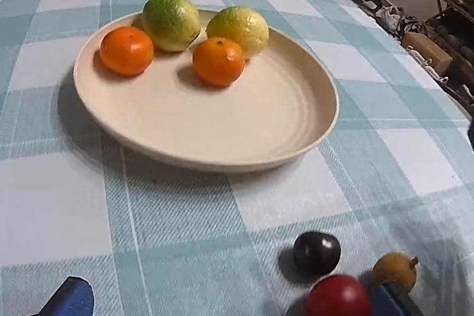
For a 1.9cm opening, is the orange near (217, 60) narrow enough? nope
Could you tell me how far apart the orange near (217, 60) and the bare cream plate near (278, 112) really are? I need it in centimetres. ~6.8cm
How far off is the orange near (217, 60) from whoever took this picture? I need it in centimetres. ~26.1cm
